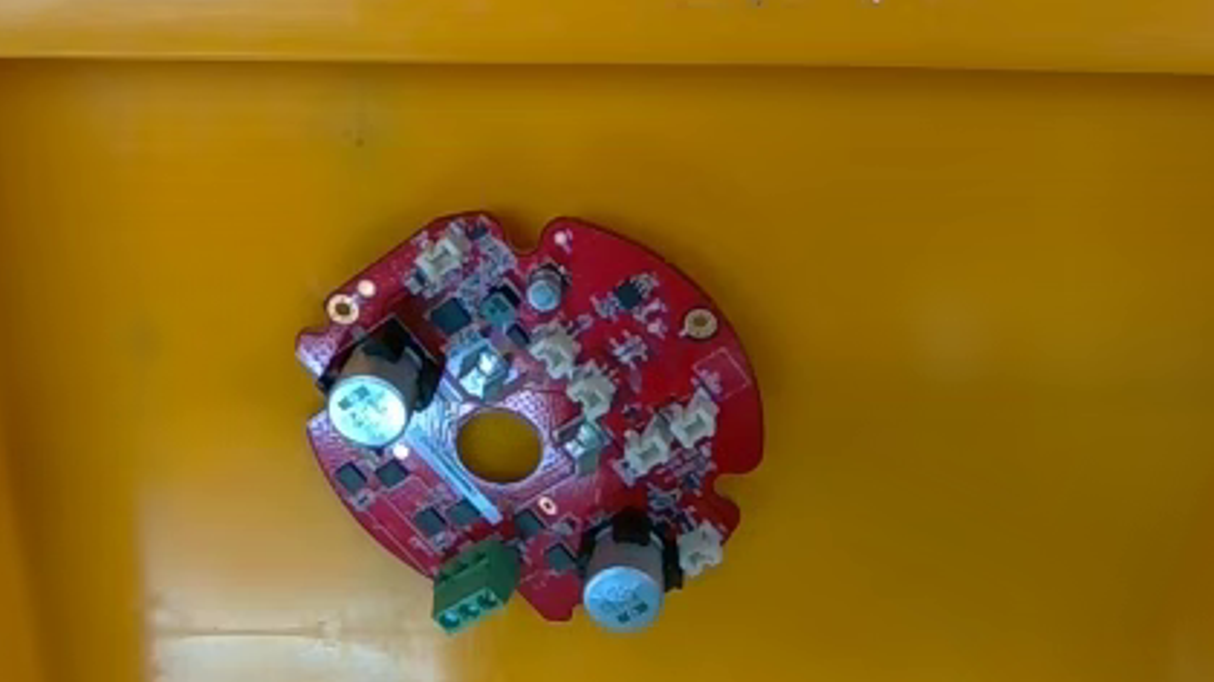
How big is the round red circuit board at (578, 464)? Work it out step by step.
Physical size ≈ 9.0 cm
Endpoints: (397, 246), (677, 584)
Apparent size = √((677 - 397)² + (584 - 246)²) = 439 px
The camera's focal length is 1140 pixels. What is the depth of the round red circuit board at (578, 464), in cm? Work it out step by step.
Distance from the camera = focal length · physical size / apparent size = 1140 · 9.0 / 439 = 23.4 cm
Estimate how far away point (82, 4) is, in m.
0.15
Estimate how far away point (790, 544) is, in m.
0.25
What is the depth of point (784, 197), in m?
0.22
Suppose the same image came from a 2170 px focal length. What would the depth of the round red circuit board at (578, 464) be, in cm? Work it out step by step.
Distance from the camera = focal length · physical size / apparent size = 2170 · 9.0 / 439 = 44.5 cm
